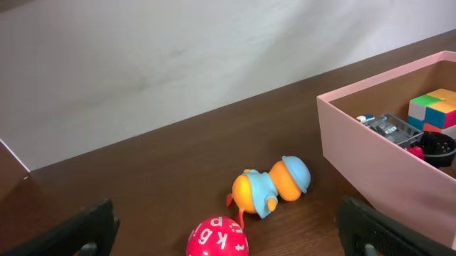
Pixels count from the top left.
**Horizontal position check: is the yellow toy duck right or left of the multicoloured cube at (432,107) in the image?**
Left.

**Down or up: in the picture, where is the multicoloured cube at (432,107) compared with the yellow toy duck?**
Up.

